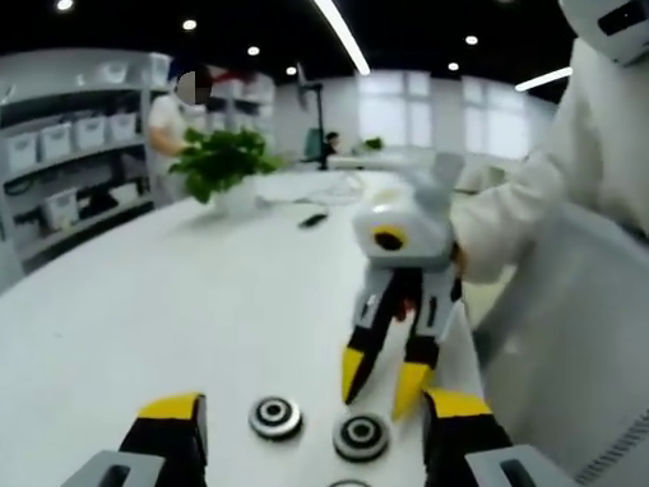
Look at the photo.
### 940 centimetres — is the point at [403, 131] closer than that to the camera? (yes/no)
yes

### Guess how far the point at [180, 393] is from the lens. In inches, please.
Somewhere near 8.3 inches.

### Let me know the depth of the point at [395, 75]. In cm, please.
442.4 centimetres from the camera.

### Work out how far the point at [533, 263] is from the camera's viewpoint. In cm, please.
It's 23.6 centimetres away.

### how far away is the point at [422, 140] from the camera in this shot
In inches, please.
183.9 inches.

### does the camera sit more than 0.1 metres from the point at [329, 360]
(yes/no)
yes

